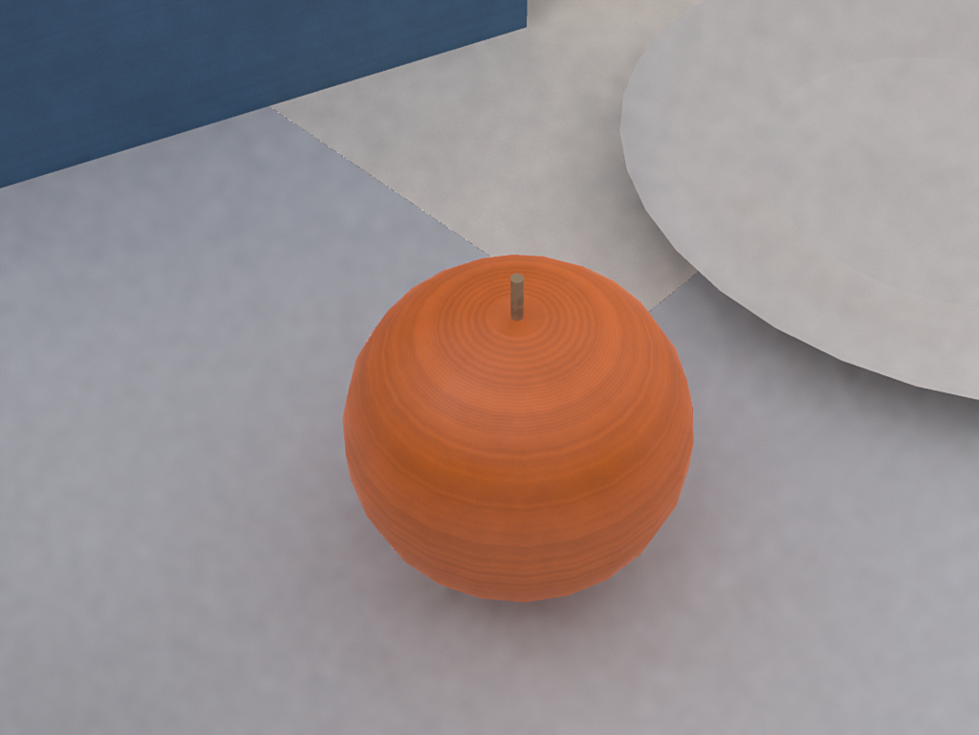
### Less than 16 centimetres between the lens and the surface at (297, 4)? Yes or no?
No.

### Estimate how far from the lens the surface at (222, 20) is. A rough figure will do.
34 centimetres.

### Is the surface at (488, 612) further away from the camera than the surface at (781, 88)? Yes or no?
No.

